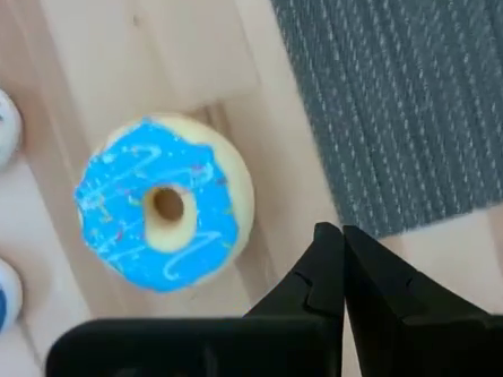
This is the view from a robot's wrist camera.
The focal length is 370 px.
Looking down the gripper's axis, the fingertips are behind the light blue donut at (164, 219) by 6.3 cm.
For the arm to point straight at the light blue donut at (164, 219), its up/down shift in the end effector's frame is 2.6 cm down.
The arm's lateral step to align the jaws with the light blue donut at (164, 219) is 7.9 cm left.
